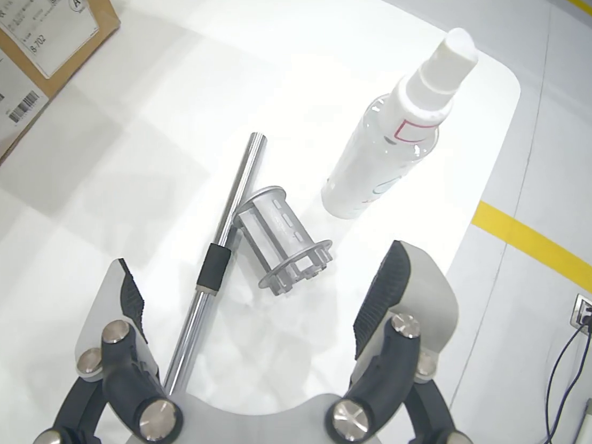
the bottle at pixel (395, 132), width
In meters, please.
0.037
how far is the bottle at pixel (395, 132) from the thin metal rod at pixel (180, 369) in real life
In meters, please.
0.206
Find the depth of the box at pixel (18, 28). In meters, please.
0.172
